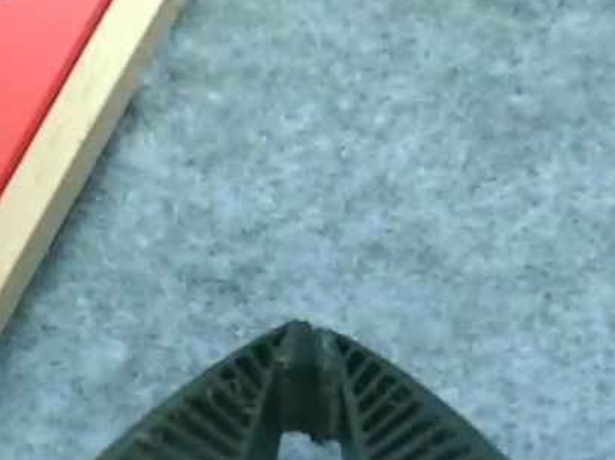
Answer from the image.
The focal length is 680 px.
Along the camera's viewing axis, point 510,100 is 13.4 centimeters out.
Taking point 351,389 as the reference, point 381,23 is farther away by 3.2 centimeters.
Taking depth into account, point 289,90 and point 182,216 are 3.3 centimeters apart.
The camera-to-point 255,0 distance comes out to 14.2 centimeters.
